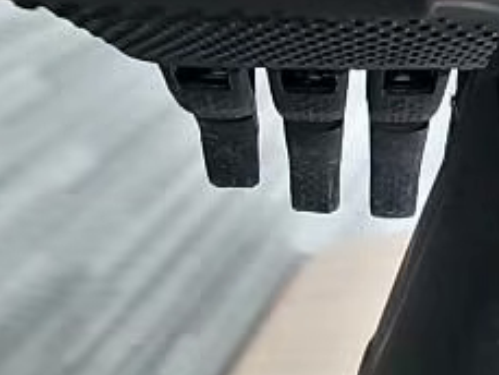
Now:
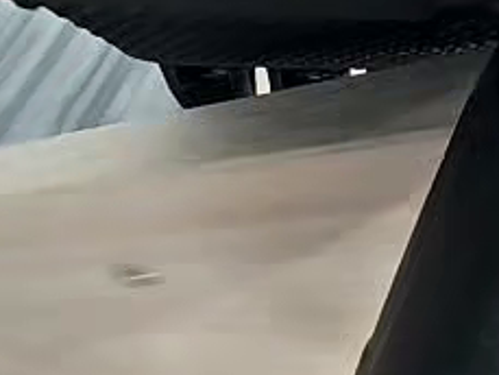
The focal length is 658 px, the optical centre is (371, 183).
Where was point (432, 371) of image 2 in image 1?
on the gripper
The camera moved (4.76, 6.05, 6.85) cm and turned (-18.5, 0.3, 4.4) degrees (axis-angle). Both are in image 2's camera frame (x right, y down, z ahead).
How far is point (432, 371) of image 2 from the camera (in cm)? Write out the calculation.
In image 1: it moves with the camera, so can't triangulate
Depth ≈ 6.5 cm
